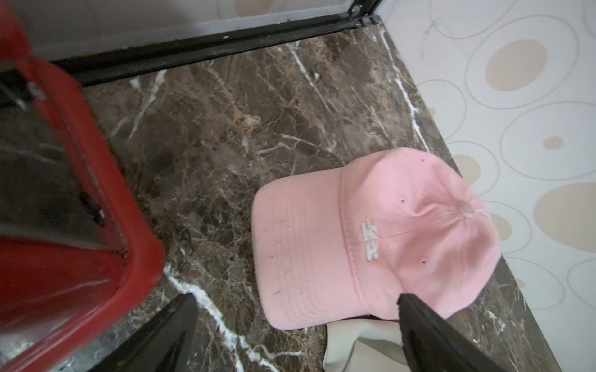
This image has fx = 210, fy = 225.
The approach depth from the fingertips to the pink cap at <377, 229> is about 0.084 meters.
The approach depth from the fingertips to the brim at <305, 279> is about 0.048 meters.
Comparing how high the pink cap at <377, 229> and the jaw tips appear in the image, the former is higher.
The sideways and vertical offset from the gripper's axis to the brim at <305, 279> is 0.007 meters to the right and 0.043 meters down.
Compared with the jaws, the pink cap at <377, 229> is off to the right.
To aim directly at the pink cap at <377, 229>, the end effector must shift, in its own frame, down.
